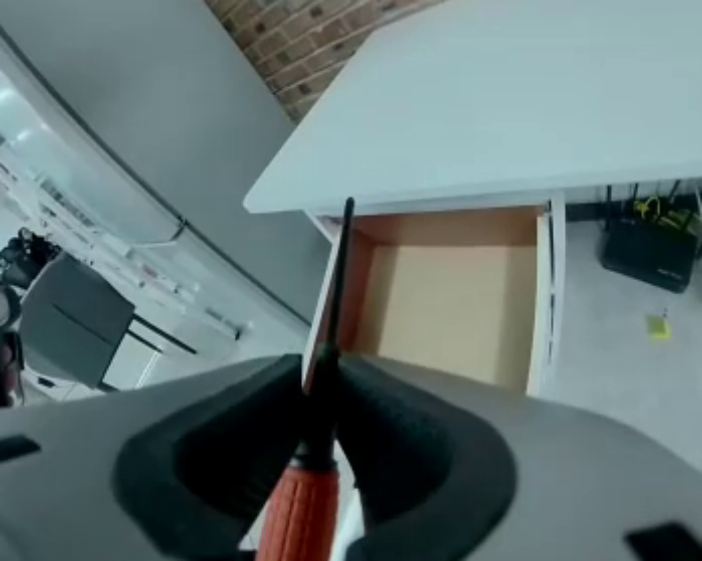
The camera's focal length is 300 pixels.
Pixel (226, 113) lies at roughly 67.0cm from the camera.
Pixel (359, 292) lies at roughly 52.1cm from the camera.
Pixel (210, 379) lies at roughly 8.6cm from the camera.
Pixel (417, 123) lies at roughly 28.3cm from the camera.
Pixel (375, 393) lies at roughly 9.3cm from the camera.
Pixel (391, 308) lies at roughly 50.4cm from the camera.
